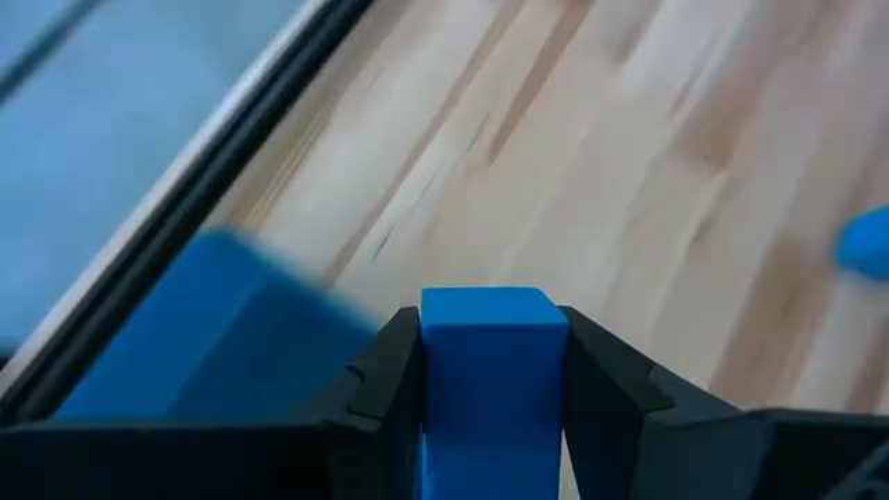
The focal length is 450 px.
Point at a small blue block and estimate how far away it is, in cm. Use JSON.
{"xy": [863, 243], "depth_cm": 26.4}
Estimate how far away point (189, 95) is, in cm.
129.4
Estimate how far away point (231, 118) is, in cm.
29.4
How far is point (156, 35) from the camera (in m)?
1.351
